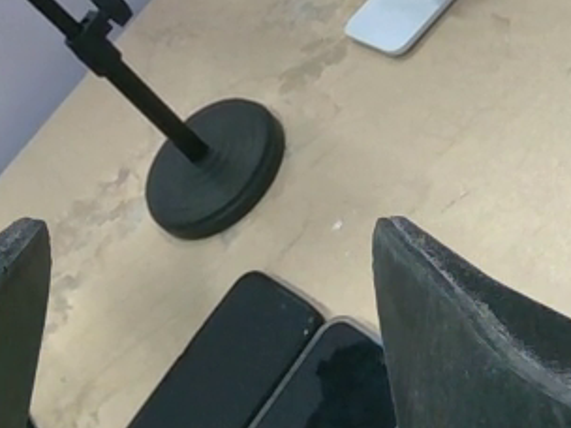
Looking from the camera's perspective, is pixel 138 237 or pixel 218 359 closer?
pixel 218 359

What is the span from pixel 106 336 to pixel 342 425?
0.21 meters

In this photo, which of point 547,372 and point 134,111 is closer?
point 547,372

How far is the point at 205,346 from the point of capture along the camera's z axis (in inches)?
19.02

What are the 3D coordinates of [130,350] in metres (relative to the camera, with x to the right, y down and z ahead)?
(-0.102, 0.088, 0.536)

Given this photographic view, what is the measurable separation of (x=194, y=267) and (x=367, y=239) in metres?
0.13

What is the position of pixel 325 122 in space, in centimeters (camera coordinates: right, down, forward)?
(2.6, -6.1, 54.7)

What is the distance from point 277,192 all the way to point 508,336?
0.45m

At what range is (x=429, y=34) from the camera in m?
0.54

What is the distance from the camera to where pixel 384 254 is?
0.467 ft

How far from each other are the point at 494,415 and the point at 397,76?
0.46m

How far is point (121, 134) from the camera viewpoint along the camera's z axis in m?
0.69

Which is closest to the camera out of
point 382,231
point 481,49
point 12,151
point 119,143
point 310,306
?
point 382,231

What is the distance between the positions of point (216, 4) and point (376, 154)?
0.952 feet

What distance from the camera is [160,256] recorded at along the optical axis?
571 mm

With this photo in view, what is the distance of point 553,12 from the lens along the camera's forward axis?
48.2 cm

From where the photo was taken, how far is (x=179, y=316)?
1.728 ft

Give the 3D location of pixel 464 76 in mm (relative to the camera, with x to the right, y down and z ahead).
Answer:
(107, -84, 496)

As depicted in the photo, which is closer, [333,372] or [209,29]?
[333,372]

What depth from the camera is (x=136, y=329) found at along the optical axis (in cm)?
54.4

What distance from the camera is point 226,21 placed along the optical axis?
0.69 m

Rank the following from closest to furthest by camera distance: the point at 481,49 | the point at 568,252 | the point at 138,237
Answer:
the point at 568,252 < the point at 481,49 < the point at 138,237
